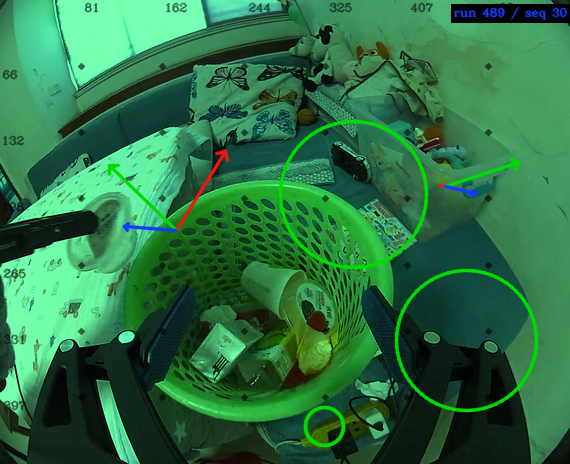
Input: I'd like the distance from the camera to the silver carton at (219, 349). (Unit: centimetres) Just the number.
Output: 22.7
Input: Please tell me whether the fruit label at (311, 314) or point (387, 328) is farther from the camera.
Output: fruit label at (311, 314)
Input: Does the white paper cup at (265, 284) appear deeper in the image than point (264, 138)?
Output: no
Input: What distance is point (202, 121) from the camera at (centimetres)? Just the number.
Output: 102.8
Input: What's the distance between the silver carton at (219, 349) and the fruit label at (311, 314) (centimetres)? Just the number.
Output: 12.6
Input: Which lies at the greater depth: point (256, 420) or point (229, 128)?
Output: point (229, 128)
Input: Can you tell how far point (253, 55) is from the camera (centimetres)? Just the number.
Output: 119.4
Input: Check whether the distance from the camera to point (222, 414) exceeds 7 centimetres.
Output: yes
